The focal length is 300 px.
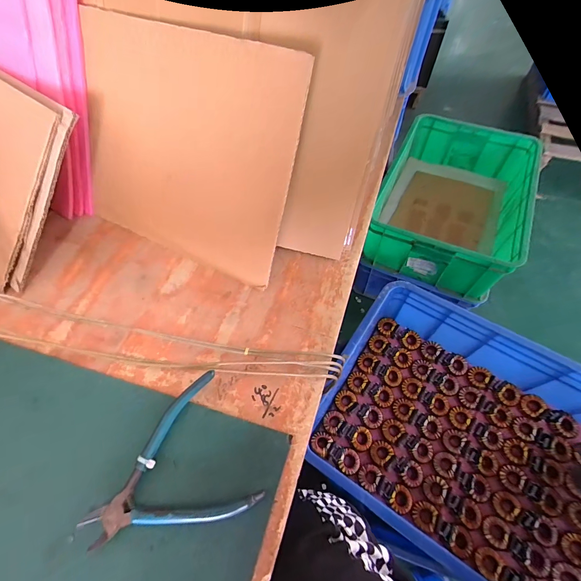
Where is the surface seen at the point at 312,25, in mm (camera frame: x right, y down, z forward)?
(20, -246, 281)

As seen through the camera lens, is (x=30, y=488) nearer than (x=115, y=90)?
Yes

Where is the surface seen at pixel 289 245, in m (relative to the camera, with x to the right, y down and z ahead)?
(-0.002, -0.059, 0.398)

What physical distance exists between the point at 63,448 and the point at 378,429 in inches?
21.91

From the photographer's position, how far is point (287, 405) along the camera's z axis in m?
0.305

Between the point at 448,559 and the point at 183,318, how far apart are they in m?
0.497

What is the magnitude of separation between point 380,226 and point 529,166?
1.759 ft

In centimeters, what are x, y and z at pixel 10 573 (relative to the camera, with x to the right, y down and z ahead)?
(-22.6, 22.9, 24.5)

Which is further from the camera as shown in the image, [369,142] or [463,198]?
[463,198]

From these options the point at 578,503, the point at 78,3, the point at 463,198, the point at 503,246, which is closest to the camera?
the point at 78,3

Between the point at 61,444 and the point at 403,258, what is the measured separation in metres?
0.853

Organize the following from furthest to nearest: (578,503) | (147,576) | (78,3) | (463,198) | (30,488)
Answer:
1. (463,198)
2. (578,503)
3. (78,3)
4. (30,488)
5. (147,576)

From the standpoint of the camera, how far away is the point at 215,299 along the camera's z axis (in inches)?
14.58

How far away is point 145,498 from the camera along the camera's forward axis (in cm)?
26.1

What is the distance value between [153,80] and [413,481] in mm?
757

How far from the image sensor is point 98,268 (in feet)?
1.313

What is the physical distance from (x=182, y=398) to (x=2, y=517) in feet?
0.572

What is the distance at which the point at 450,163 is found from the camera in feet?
3.743

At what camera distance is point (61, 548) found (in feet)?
0.825

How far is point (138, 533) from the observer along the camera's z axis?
0.830 feet

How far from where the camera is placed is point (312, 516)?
1.042 ft

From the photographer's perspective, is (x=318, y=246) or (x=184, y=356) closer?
(x=184, y=356)

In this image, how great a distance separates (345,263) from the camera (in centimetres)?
39.0
